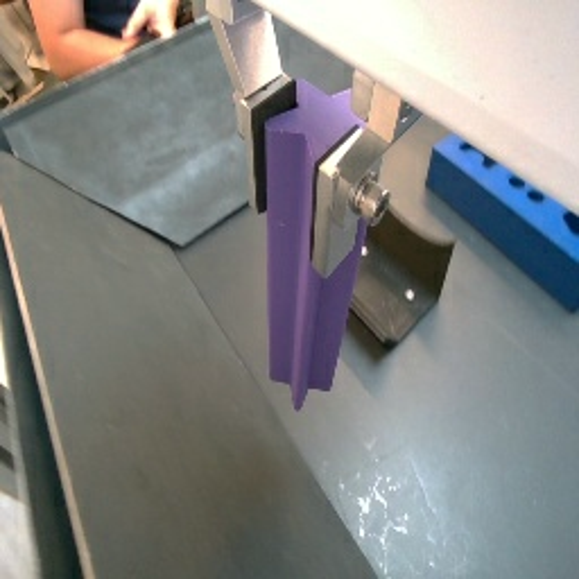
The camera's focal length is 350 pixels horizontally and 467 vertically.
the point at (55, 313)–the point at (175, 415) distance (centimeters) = 11.5
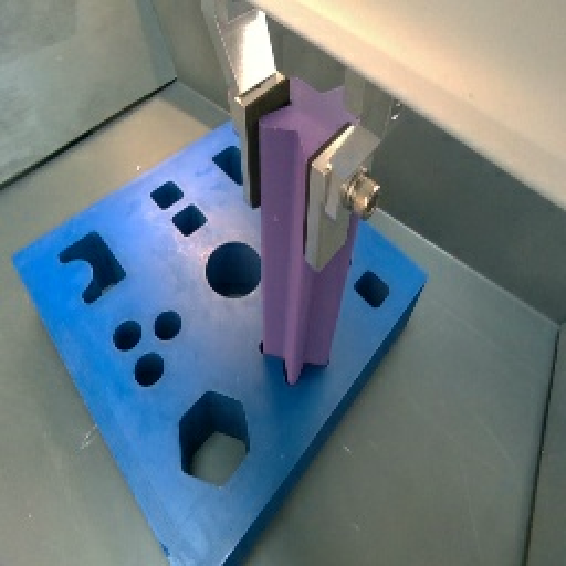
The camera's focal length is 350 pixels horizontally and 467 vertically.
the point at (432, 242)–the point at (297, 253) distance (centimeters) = 25.0
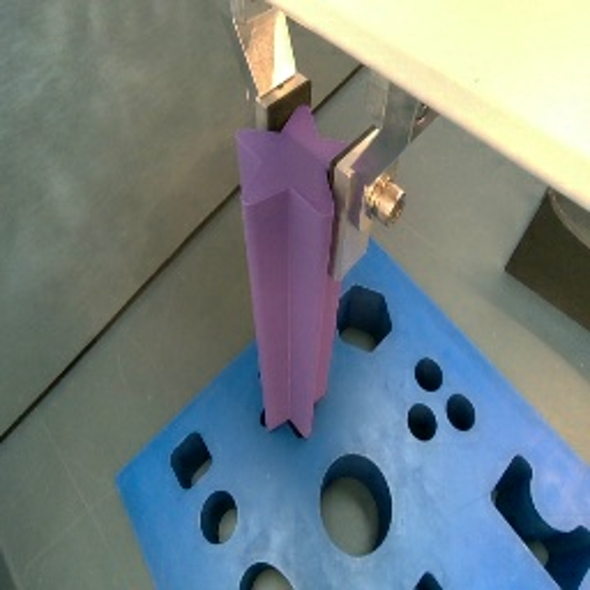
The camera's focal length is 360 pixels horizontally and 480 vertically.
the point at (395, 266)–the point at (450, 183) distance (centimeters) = 15.4
